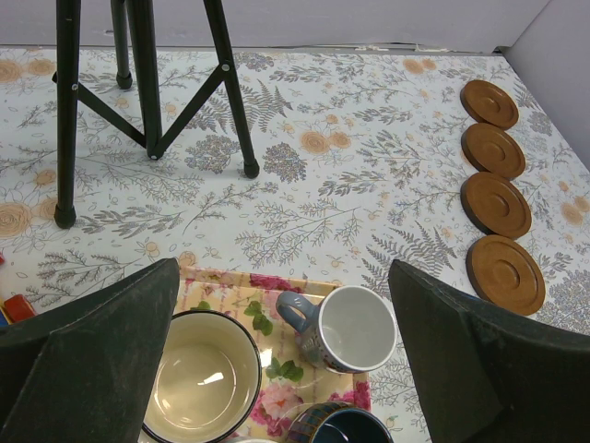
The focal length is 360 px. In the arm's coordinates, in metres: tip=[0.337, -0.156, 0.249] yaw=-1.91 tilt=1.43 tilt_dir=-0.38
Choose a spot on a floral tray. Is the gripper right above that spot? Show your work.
Floral tray: at (293, 385)
Spot straight below the gripper: (222, 362)
Offset right in the image: about 0.069 m
Offset up in the image: about -0.015 m
Image right, in the arm's axes = (cos(yaw), sin(yaw)) = (cos(-1.91), sin(-1.91)) = (-0.333, -0.943)
Image up, in the arm's axes = (-sin(yaw), cos(yaw)) = (0.943, -0.333)
Move = offset right * image right + offset up * image up = 0.069 * (-0.333, -0.943) + (-0.015) * (0.943, -0.333) = (-0.037, -0.060) m
Target = tip + move = (0.337, -0.156) + (-0.037, -0.060) = (0.300, -0.216) m
Distance to move = sqrt((-0.037)^2 + (-0.060)^2) = 0.070 m
Lined up (within 0.02 m)? 0.070 >= 0.02, so no
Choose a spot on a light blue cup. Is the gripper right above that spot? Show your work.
Light blue cup: at (348, 332)
Spot straight below the gripper: (222, 362)
Offset right in the image: about 0.111 m
Offset up in the image: about 0.028 m
Image right, in the arm's axes = (cos(yaw), sin(yaw)) = (cos(-1.91), sin(-1.91)) = (-0.333, -0.943)
Image up, in the arm's axes = (-sin(yaw), cos(yaw)) = (0.943, -0.333)
Move = offset right * image right + offset up * image up = 0.111 * (-0.333, -0.943) + 0.028 * (0.943, -0.333) = (-0.011, -0.114) m
Target = tip + move = (0.337, -0.156) + (-0.011, -0.114) = (0.326, -0.270) m
Distance to move = sqrt((-0.011)^2 + (-0.114)^2) = 0.115 m
Lined up (within 0.02 m)? 0.115 >= 0.02, so no
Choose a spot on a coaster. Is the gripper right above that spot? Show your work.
Coaster: at (504, 274)
Spot straight below the gripper: (222, 362)
Offset right in the image: about 0.351 m
Offset up in the image: about 0.126 m
Image right, in the arm's axes = (cos(yaw), sin(yaw)) = (cos(-1.91), sin(-1.91)) = (-0.333, -0.943)
Image up, in the arm's axes = (-sin(yaw), cos(yaw)) = (0.943, -0.333)
Move = offset right * image right + offset up * image up = 0.351 * (-0.333, -0.943) + 0.126 * (0.943, -0.333) = (0.002, -0.373) m
Target = tip + move = (0.337, -0.156) + (0.002, -0.373) = (0.339, -0.529) m
Distance to move = sqrt(0.002^2 + (-0.373)^2) = 0.373 m
Lined up (within 0.02 m)? 0.373 >= 0.02, so no
